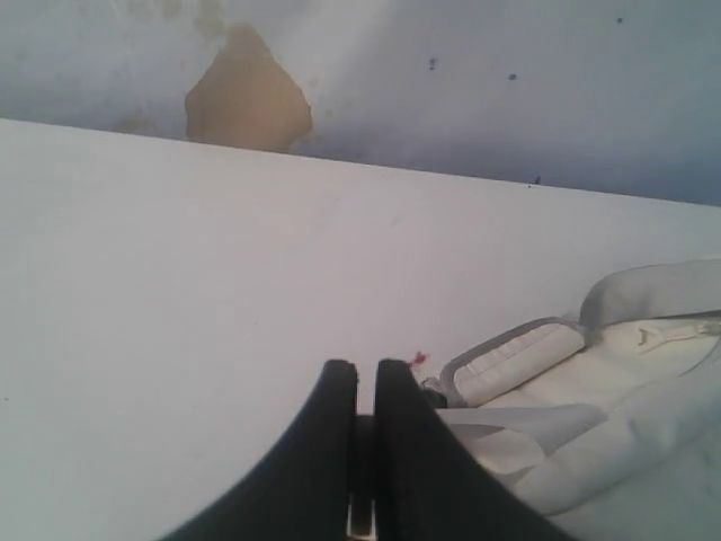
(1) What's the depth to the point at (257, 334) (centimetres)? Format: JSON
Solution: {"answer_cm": 42.8}
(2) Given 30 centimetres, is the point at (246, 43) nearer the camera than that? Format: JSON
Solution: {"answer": false}
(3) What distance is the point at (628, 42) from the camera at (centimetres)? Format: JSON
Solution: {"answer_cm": 44.8}
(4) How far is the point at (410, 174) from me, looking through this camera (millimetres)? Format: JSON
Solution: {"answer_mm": 564}
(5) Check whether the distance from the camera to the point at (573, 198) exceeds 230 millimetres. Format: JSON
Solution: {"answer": true}
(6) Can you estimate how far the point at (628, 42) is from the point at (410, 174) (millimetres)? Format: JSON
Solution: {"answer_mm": 219}
